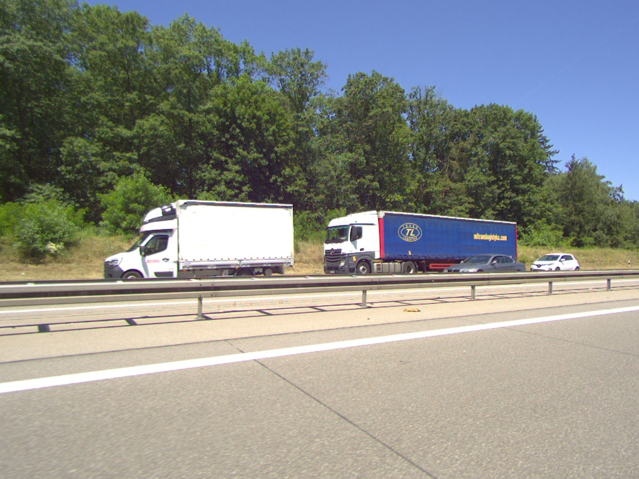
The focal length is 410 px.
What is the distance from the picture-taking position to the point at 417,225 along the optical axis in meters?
27.1

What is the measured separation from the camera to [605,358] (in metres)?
5.61

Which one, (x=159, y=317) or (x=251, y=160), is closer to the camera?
(x=159, y=317)

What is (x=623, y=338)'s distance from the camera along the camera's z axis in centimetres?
683

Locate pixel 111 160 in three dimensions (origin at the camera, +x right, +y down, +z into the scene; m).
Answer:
(-19.21, -6.96, 37.33)

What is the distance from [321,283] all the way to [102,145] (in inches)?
1461

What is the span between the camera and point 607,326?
779 centimetres

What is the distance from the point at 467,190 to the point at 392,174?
18.5 metres

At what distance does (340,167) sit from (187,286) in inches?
1731

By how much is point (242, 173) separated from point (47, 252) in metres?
20.2

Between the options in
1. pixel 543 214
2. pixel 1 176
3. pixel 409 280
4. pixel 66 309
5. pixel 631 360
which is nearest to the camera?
pixel 631 360

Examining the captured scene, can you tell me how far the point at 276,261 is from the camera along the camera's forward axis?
17.5 m

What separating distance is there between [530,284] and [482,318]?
376 inches

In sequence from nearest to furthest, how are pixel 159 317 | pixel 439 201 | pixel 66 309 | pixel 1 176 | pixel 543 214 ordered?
pixel 159 317
pixel 66 309
pixel 1 176
pixel 439 201
pixel 543 214

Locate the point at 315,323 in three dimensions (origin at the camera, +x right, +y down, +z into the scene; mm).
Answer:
(-71, 1430, 7268)

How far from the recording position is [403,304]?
966 cm

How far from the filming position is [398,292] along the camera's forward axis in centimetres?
1249

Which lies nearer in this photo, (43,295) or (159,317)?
(43,295)

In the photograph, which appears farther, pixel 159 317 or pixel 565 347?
pixel 159 317

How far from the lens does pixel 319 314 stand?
8089 mm

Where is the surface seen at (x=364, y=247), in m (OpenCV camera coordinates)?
(2.66, 0.43, 24.67)

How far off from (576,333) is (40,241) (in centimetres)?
2648

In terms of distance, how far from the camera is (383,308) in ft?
29.9
